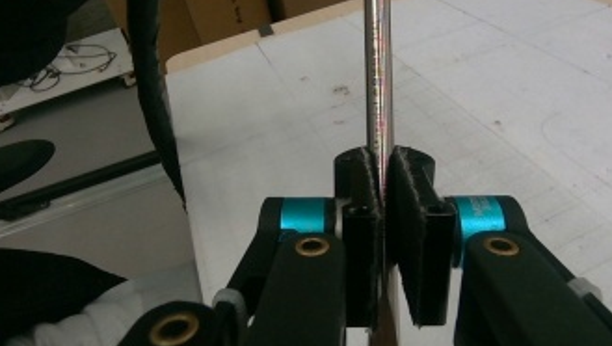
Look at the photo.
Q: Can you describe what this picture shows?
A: A black robot gripper with blue-green bands has its jaws around a shiny metal rod above a pale, marked tabletop.
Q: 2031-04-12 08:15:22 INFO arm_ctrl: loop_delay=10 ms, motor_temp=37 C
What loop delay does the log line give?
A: The log line gives a loop delay of 10 ms.
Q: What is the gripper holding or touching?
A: A shiny metal rod
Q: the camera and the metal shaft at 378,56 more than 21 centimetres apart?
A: No.
